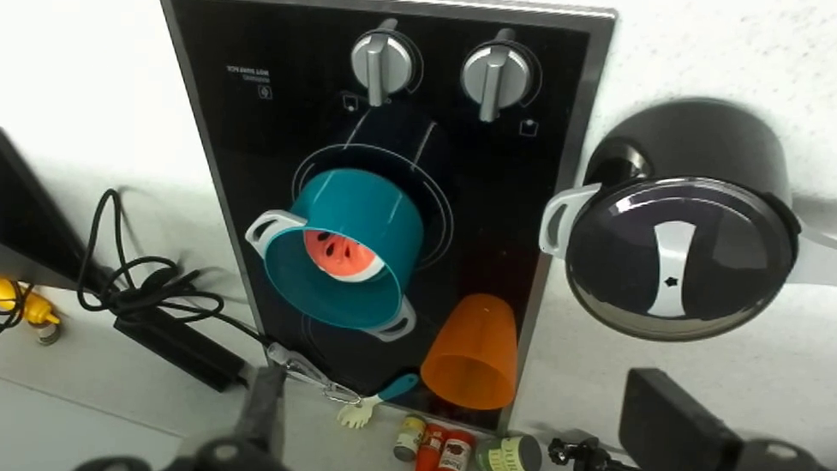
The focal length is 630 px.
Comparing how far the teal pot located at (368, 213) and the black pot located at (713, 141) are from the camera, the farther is the teal pot.
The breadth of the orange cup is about 3.0 inches.
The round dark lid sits 13.2 inches from the camera.
